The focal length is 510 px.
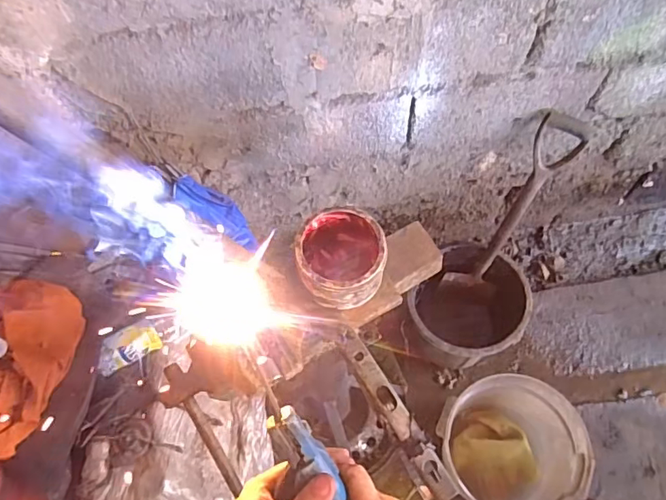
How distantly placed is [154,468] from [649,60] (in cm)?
124.5

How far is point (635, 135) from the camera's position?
133.2 cm

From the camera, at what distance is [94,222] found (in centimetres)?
104.1

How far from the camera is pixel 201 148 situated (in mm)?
1100

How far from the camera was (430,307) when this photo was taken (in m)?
1.44

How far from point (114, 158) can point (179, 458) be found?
1.945ft

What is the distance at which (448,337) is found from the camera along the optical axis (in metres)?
1.44

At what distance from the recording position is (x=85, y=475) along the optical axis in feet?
2.85

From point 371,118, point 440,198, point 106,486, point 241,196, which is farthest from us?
point 440,198

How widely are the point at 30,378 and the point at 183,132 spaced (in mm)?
525

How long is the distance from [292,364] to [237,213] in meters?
0.76

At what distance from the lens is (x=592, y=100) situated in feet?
3.78

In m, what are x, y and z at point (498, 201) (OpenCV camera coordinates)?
(0.501, -0.147, 1.534)

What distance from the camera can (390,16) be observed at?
2.795 ft

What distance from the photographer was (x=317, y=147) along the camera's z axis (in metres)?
1.15

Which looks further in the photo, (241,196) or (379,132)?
(241,196)

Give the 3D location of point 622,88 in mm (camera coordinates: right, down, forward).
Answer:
(641, -357, 1124)

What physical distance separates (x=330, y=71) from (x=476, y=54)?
280 mm

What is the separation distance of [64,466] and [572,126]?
3.936ft

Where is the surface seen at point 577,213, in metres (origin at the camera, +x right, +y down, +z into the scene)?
(0.823, -0.121, 1.700)

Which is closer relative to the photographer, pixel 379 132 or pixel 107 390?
pixel 107 390

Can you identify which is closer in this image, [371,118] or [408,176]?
[371,118]

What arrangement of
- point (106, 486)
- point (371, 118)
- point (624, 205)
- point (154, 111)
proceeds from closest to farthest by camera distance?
point (106, 486)
point (154, 111)
point (371, 118)
point (624, 205)
